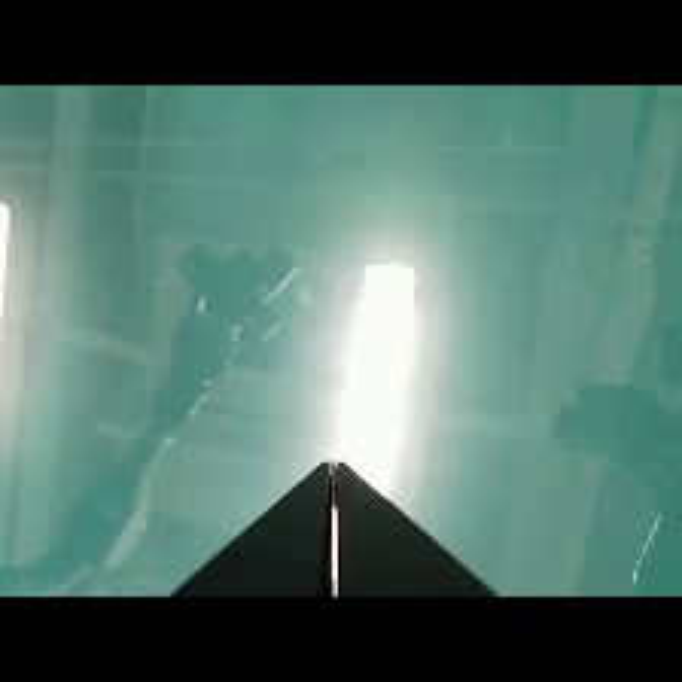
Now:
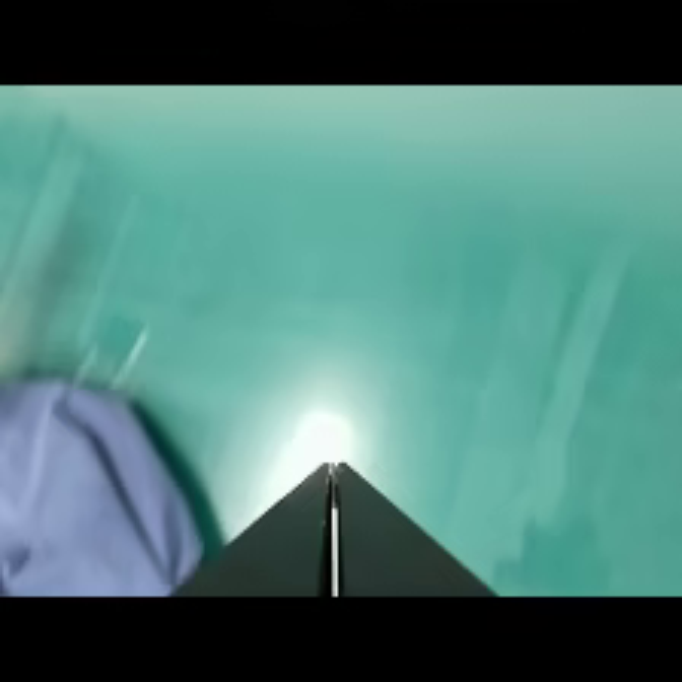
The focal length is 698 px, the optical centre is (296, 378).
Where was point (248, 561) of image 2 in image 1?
on the gripper
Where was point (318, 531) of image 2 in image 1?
on the gripper
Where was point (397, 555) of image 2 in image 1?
on the gripper
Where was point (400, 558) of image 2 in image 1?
on the gripper
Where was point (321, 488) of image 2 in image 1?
on the gripper
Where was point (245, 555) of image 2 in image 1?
on the gripper
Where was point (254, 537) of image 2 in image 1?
on the gripper
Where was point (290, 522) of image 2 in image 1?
on the gripper
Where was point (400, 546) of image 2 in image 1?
on the gripper
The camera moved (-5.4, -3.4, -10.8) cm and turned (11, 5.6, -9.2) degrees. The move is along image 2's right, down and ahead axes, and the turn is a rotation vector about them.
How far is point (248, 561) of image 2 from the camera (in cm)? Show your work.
Match in image 1: it moves with the camera, so can't triangulate
Depth by eye ≈ 11.4 cm
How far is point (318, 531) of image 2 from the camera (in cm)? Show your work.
Match in image 1: it moves with the camera, so can't triangulate
Depth by eye ≈ 12.7 cm
